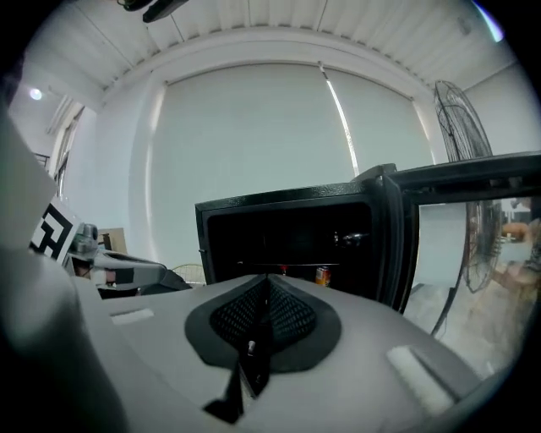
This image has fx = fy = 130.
pixel (294, 165) depth - 0.890 m.
direct distance pixel (167, 192)–pixel (294, 165) - 1.029 m.
distance camera to pixel (239, 164) - 0.892 m.
camera depth of pixel (174, 165) - 0.887 m.
